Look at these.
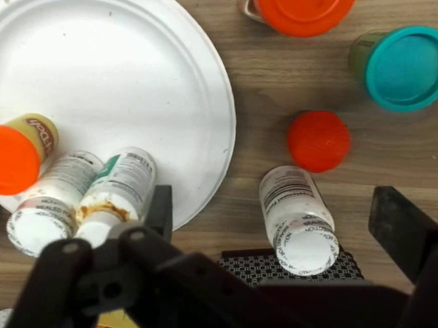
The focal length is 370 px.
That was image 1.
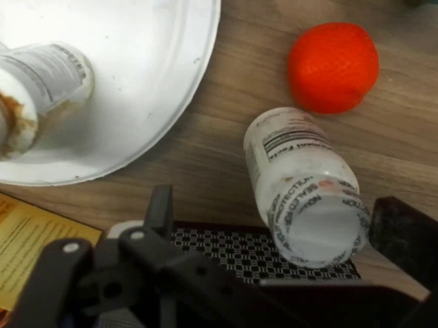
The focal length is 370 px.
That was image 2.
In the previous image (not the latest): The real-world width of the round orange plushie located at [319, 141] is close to 44mm.
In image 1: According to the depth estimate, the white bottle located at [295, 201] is 249mm from the camera.
